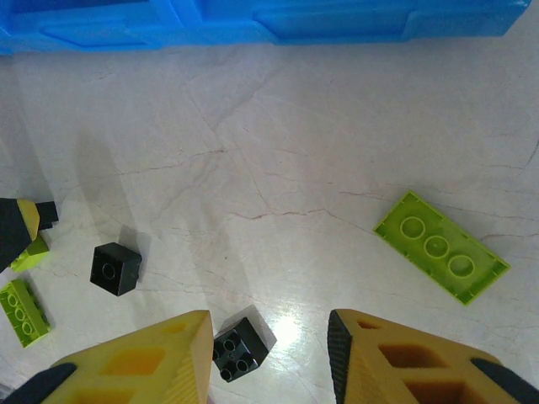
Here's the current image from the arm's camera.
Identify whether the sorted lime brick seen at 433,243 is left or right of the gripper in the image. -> Right
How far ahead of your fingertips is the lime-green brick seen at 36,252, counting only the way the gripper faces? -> 18.7 centimeters
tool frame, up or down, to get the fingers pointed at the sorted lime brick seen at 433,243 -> Down
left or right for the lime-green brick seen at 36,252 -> Left
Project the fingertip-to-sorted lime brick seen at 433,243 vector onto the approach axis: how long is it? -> 8.9 centimeters
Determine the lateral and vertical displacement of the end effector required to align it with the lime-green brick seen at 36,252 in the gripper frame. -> 21.7 centimeters to the left, 10.5 centimeters down
